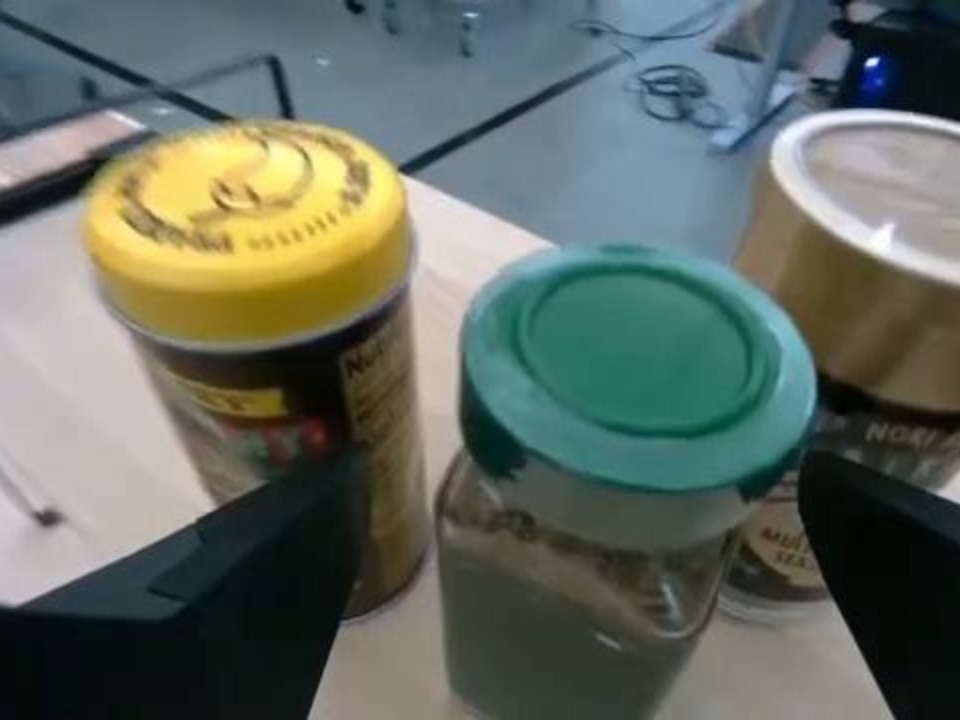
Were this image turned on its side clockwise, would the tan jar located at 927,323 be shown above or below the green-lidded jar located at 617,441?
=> Below.
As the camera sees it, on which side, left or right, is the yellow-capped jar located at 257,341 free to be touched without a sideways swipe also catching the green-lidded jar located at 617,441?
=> Left.
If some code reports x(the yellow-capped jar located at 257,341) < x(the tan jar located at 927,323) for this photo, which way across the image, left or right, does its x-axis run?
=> Right.
